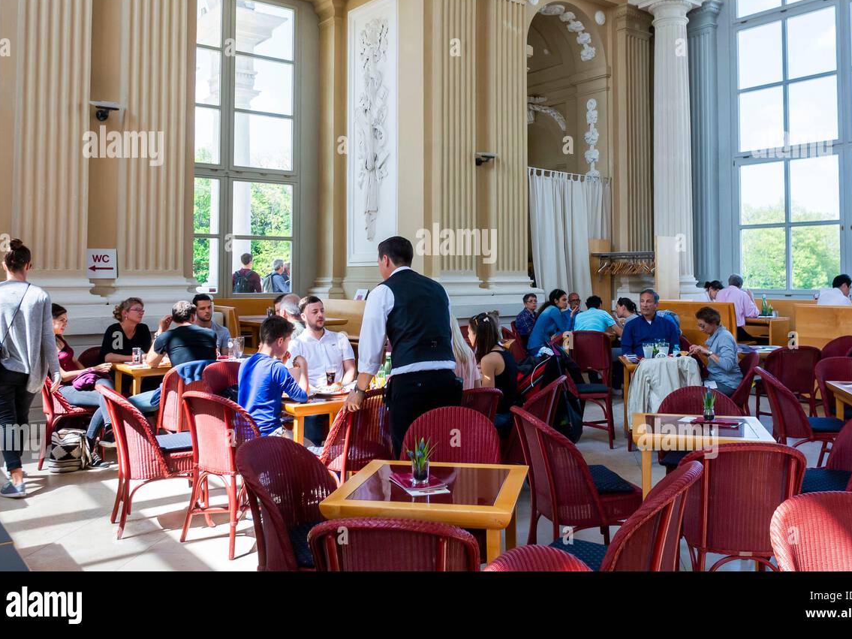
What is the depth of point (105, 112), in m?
6.477
